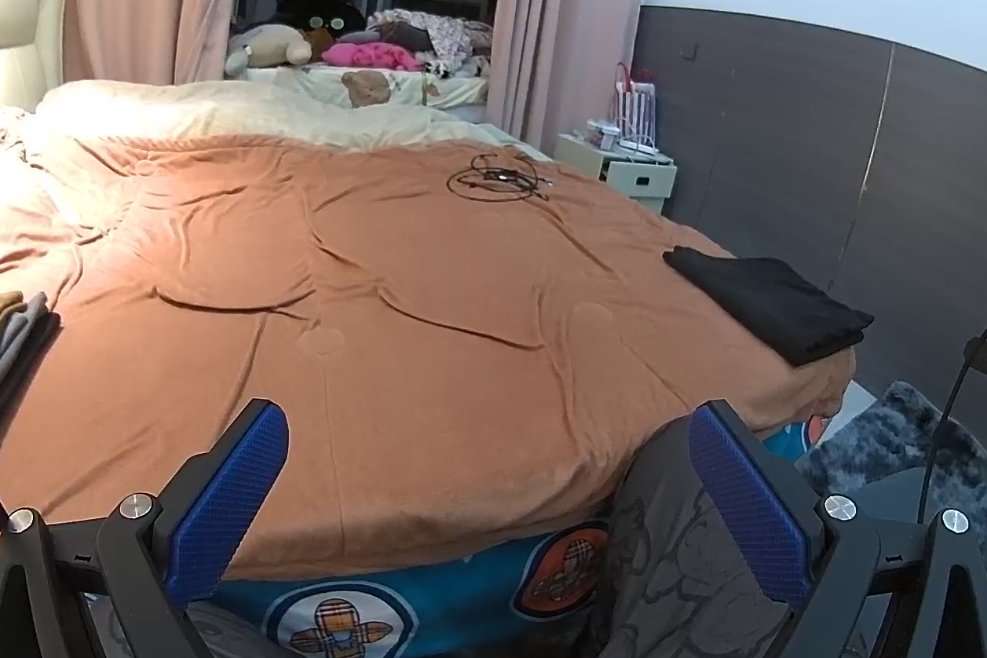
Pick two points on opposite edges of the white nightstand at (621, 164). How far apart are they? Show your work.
True span: about 51.9 cm
Edges: (562, 134), (671, 189)
Span in pixels = sqrt((671 - 562)^2 + (189 - 134)^2) = 122 px
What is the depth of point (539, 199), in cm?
109.0
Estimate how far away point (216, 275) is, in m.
0.599
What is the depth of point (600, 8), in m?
1.859
